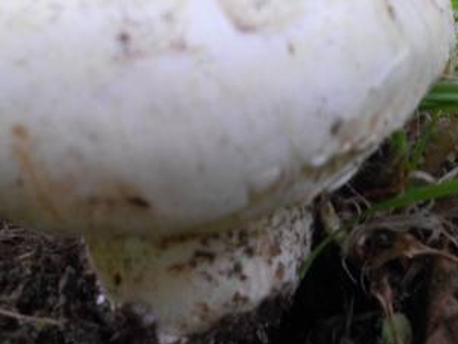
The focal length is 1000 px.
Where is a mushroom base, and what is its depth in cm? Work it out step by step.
Pixel: (203, 273)
Edges: (105, 293), (309, 250)
Apparent size = √((309 − 105)² + (293 − 250)²) = 208 px
Actual size ≈ 2.8 cm
Depth = focal length × actual size / apparent size = 1000 × 2.8 / 208 = 13.5 cm
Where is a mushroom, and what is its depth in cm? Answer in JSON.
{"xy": [178, 76], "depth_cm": 10.2}
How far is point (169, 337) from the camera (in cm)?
13.6
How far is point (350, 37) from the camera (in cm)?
10.6
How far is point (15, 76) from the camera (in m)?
0.105
